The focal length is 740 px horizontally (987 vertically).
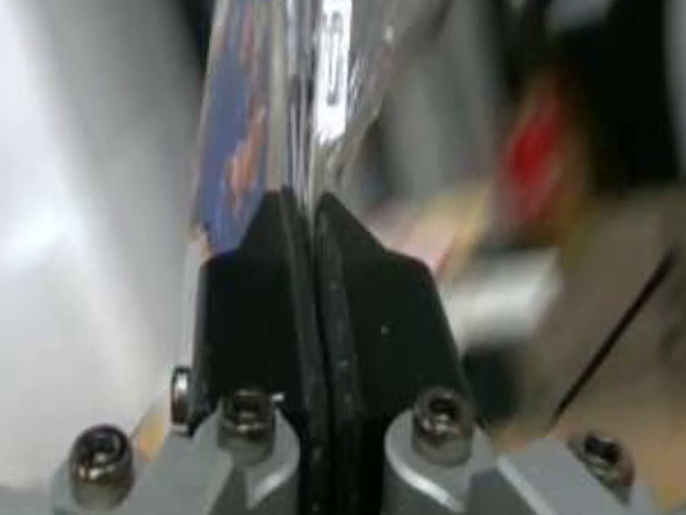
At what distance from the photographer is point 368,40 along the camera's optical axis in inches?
5.71

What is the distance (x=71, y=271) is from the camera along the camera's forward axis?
66.7 centimetres

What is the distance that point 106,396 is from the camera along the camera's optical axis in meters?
0.705

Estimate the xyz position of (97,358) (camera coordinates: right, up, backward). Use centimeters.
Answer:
(-24.0, -7.5, -69.6)

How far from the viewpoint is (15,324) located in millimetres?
645

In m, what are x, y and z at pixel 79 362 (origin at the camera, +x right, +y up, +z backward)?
(-0.251, -0.076, -0.674)

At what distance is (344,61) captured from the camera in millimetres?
142

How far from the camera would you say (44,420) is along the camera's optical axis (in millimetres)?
662

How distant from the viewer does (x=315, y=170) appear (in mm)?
137

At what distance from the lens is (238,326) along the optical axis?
4.17 inches

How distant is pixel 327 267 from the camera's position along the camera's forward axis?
119 millimetres
